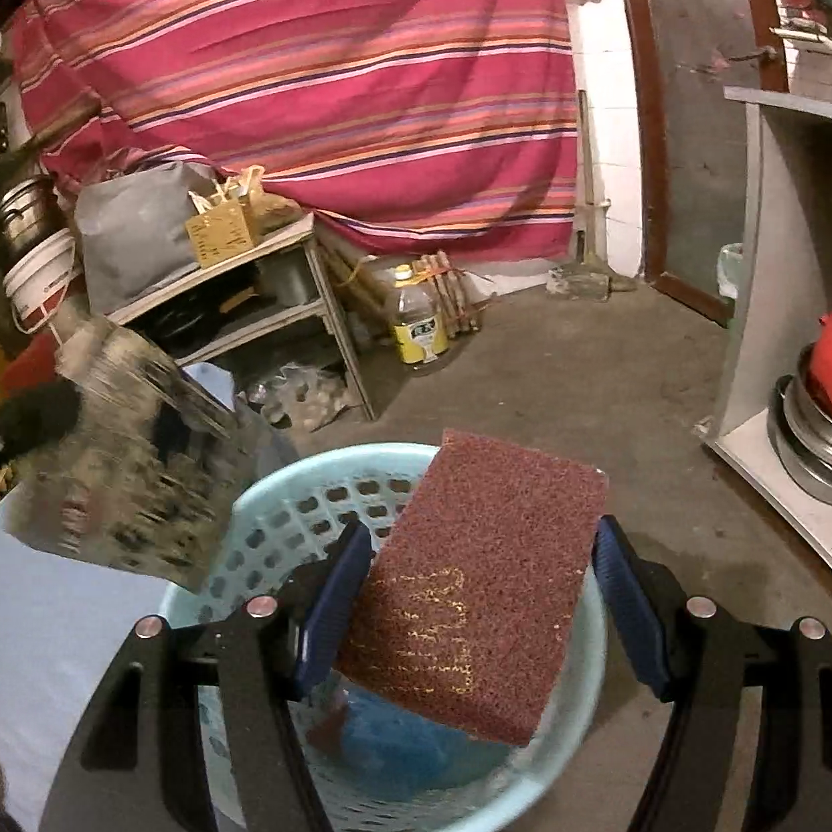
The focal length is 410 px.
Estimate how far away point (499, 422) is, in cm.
106.0
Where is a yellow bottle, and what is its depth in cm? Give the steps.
Pixel: (415, 315)
Edges: (400, 265), (428, 363)
Size in pixels = √((428 − 400)² + (363 − 265)²) = 102 px
Real size ≈ 30.6 cm
Depth = focal length × real size / size in pixels = 410 × 30.6 / 102 = 123.0 cm
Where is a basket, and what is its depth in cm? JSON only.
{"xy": [284, 521], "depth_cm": 26.5}
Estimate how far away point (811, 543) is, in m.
0.508
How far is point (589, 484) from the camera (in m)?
0.120
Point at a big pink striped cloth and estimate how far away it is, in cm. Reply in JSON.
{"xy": [422, 122], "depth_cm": 103.0}
